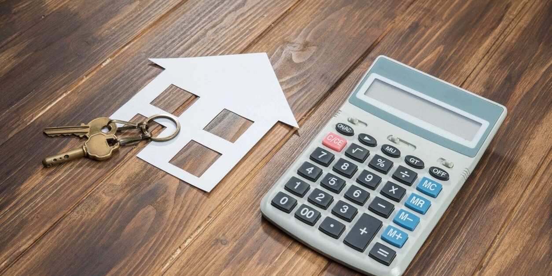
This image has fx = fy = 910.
Judging by the image, how wide do you think the paper house cutout at x=215, y=96 is?
4.3 inches.

Can you estimate how long the brass key at x=87, y=150 is?
2.1 inches.

The paper house cutout at x=215, y=96 from the brass key at x=87, y=150, distance?
3.9 inches.

Need depth of the key ring from the camera.
24.6 inches.

